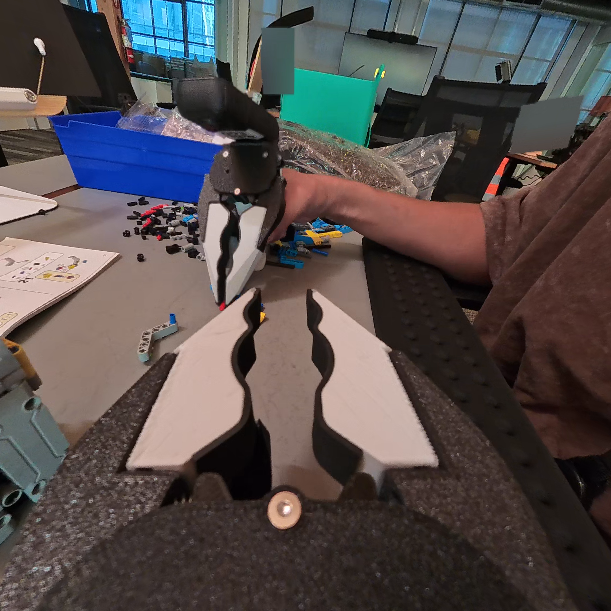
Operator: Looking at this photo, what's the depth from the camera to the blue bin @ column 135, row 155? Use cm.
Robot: Its depth is about 47.7 cm.
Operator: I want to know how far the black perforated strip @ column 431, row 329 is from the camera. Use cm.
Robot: Roughly 29.1 cm from the viewpoint.
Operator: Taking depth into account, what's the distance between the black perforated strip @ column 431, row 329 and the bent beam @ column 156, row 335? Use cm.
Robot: My estimate is 25.2 cm.
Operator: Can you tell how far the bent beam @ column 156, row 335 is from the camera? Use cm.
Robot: I'd estimate 24.0 cm.
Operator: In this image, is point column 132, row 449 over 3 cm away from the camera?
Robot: Yes.
